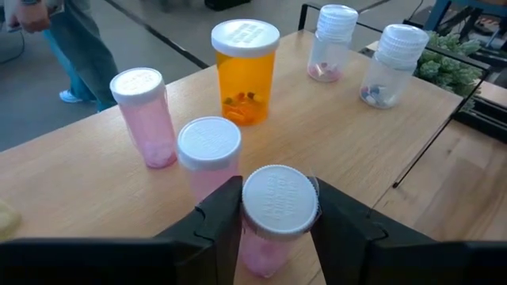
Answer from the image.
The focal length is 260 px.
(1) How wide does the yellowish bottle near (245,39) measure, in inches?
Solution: The yellowish bottle near (245,39): about 1.5 in.
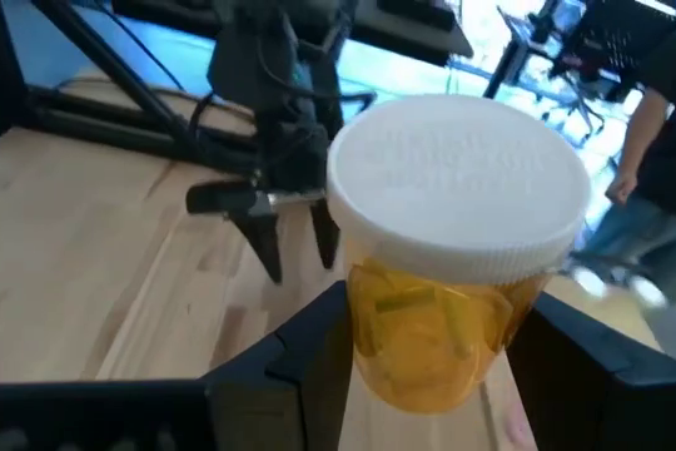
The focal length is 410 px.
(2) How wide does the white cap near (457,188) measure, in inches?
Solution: The white cap near (457,188): about 1.7 in.
